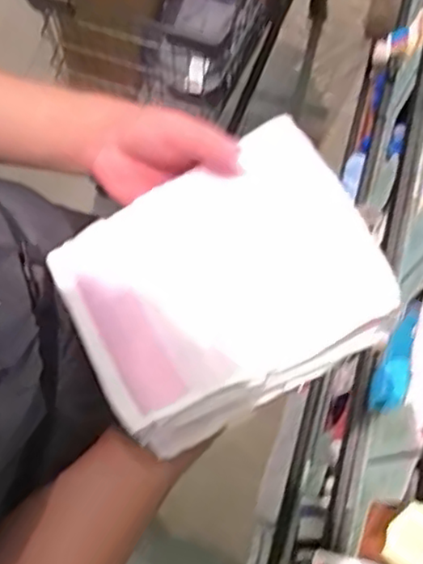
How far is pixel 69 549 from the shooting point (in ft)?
1.291

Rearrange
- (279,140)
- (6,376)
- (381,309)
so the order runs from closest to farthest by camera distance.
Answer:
(6,376)
(381,309)
(279,140)

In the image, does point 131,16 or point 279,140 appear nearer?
point 279,140

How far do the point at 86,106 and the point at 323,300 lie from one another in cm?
22.4

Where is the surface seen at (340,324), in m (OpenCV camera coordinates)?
(0.080, 0.027, 0.413)

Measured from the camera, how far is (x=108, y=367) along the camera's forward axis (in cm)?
40.3

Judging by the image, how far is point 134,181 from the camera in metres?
0.484

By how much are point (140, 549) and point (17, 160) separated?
1.069 m

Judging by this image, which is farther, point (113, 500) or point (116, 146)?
point (116, 146)

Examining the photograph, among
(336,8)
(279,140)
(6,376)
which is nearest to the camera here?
(6,376)

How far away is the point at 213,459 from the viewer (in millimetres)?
1433

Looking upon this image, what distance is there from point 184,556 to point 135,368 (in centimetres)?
106.8

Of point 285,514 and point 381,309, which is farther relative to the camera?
point 285,514

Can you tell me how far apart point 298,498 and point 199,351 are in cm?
53.7

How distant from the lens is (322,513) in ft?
2.796

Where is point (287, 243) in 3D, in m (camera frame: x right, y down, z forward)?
(0.050, -0.026, 0.436)

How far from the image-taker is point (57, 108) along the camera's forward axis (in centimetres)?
47.1

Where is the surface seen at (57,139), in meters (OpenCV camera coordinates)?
(-0.117, -0.109, 0.478)

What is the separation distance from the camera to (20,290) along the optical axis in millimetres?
397

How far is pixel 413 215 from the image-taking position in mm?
733

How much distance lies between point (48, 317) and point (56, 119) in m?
0.153

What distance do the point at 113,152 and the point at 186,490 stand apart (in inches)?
42.61

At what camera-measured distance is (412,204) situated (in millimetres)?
746
